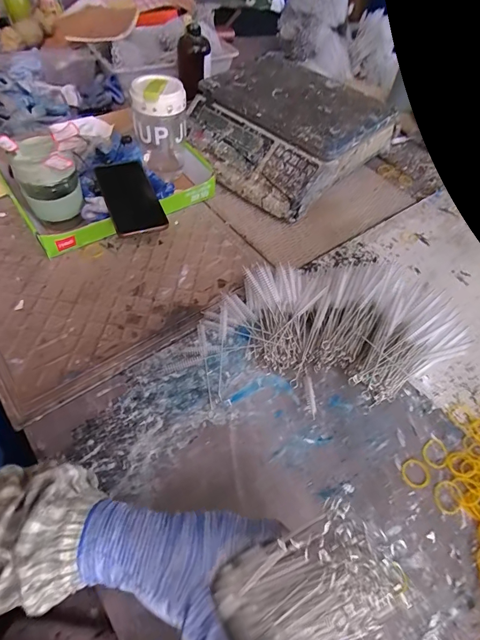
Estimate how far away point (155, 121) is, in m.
0.597
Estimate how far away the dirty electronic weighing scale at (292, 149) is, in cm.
70.6
